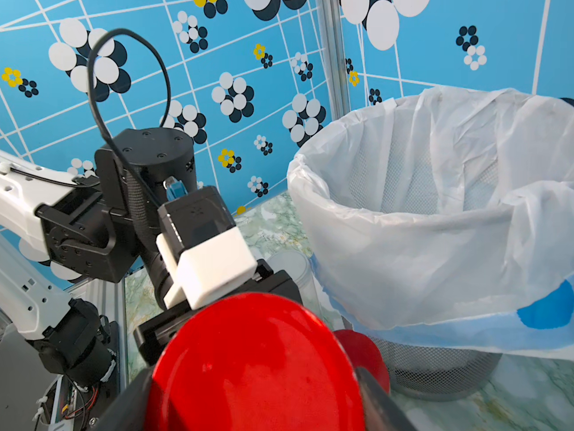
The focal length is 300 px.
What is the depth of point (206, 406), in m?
0.077
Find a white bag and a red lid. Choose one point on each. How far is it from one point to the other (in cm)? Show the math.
White bag: pixel (441, 189), depth ~ 37.8 cm
Red lid: pixel (255, 407), depth ~ 7.6 cm
Gap across the image ~ 26.0 cm
Depth gap = 37.8 - 7.6 = 30.2 cm
Straight-line distance = sqrt(gap across the image**2 + depth gap**2) = sqrt(26.0**2 + 30.2**2) = 39.9 cm
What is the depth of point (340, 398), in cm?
7.6
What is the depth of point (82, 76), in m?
0.602
